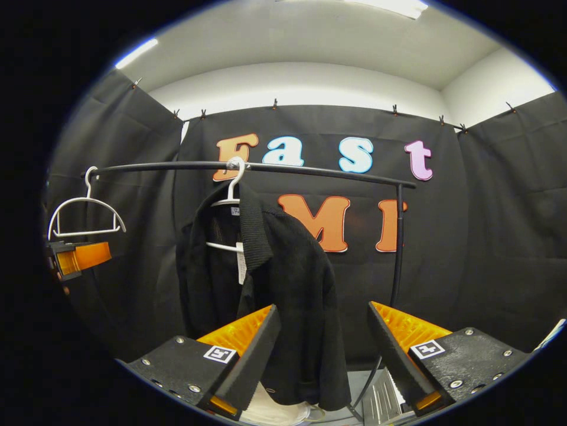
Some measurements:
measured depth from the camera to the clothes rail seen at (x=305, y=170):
43cm
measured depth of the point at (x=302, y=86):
120cm
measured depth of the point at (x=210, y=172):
117cm
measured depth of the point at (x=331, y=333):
24cm
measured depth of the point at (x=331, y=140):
108cm
